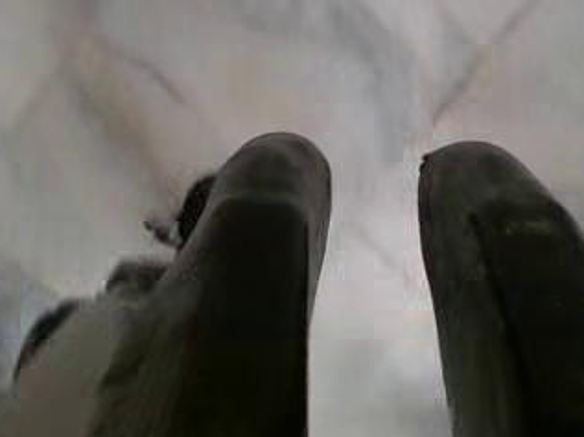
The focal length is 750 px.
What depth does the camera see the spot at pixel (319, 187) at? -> Roughly 10 centimeters
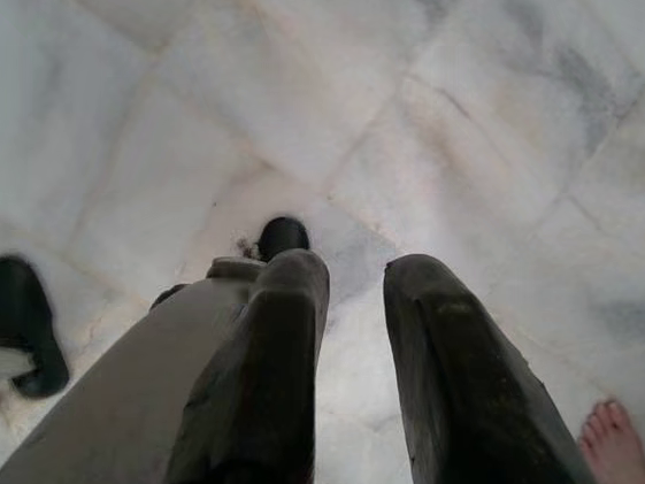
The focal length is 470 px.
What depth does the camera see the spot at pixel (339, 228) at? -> Roughly 64 centimeters
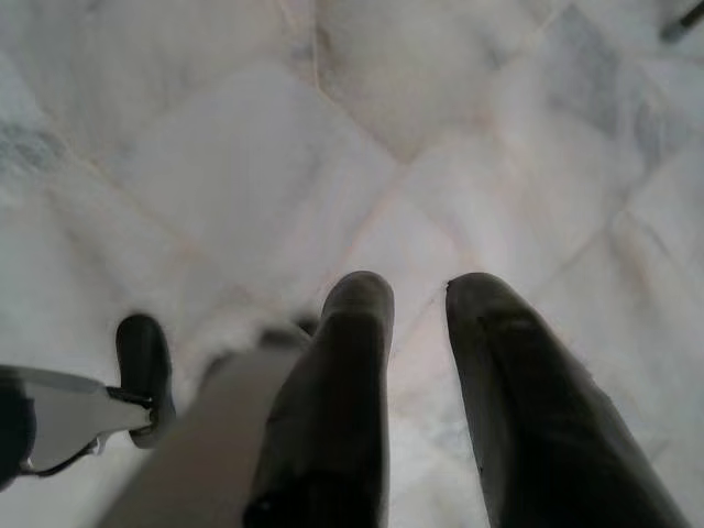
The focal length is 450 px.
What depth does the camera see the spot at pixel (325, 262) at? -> Roughly 65 centimeters
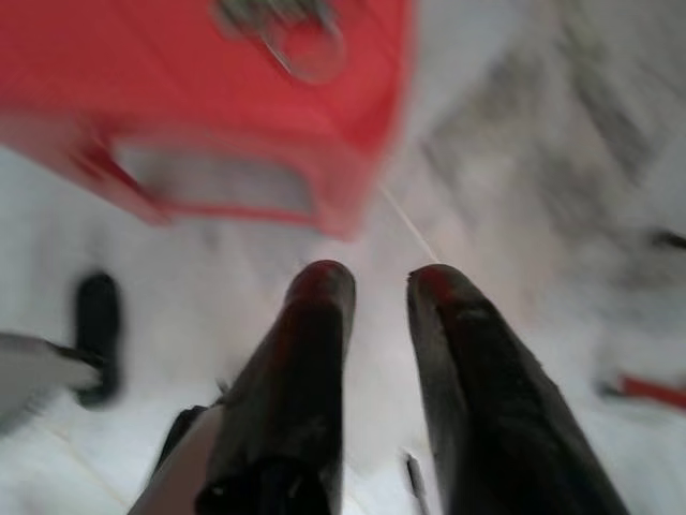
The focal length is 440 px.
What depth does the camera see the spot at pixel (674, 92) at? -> Roughly 79 centimeters
